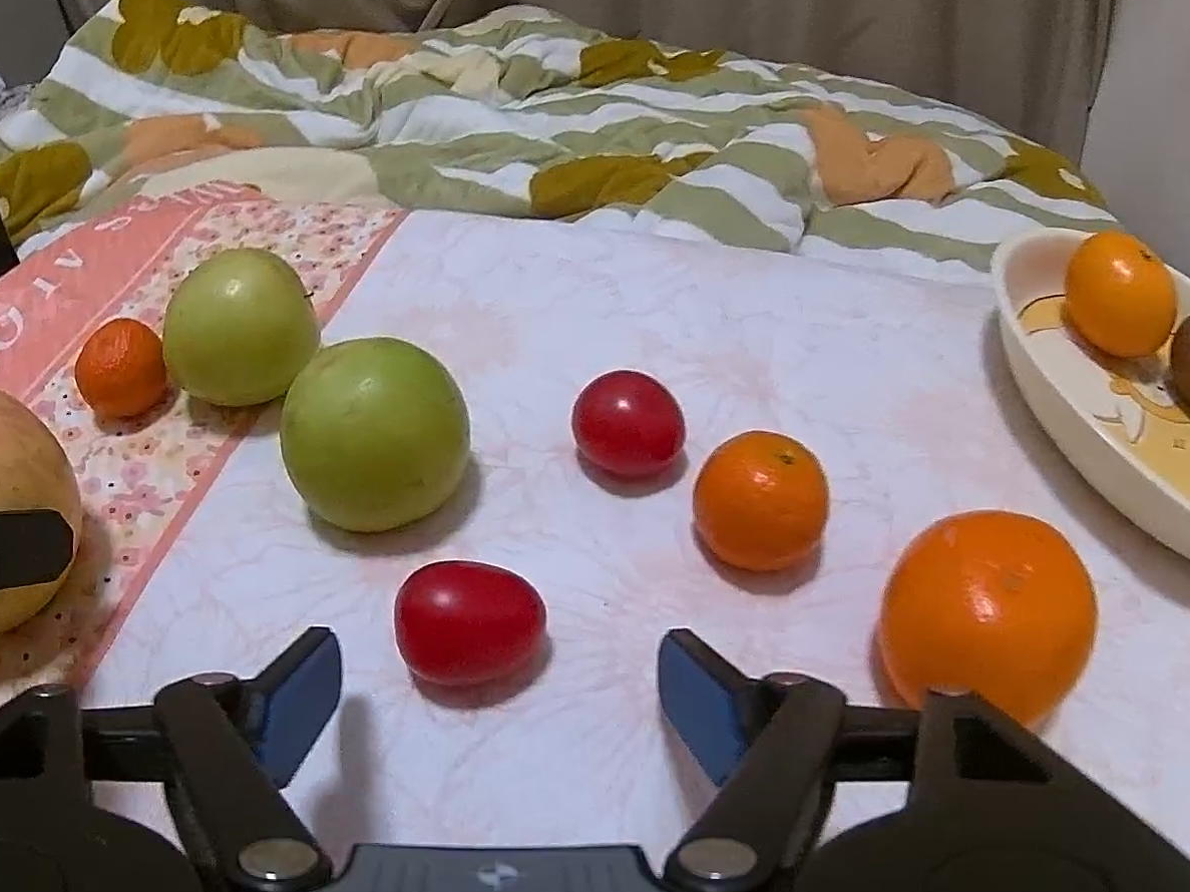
The bowl at 1127,490 appears at a camera distance of 172 millimeters.
From the image, the width of the red tomato at 470,623 is estimated at 35 millimeters.
The red tomato at 470,623 sits 163 millimeters from the camera.
